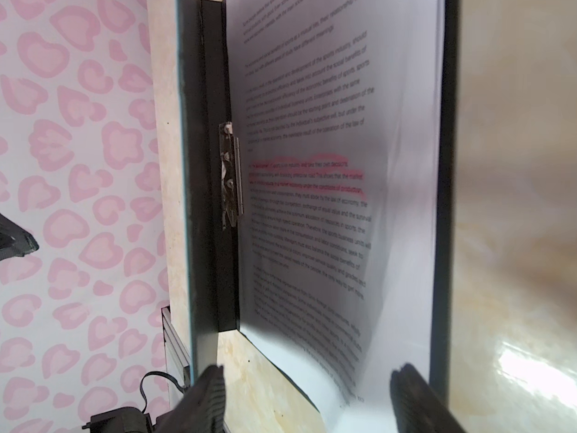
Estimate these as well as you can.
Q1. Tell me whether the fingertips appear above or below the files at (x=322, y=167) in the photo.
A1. below

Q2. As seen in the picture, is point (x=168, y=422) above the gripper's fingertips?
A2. no

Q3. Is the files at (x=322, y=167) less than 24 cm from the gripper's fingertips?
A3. yes

